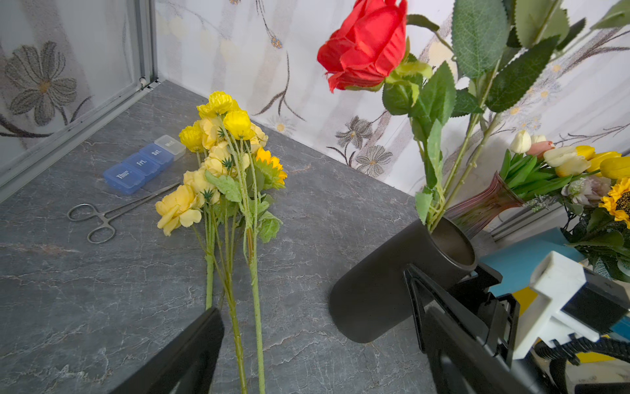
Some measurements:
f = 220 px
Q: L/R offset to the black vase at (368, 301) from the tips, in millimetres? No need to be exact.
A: 62 millimeters to the right.
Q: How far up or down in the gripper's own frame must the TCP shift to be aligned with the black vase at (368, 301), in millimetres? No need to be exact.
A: 153 millimeters down.
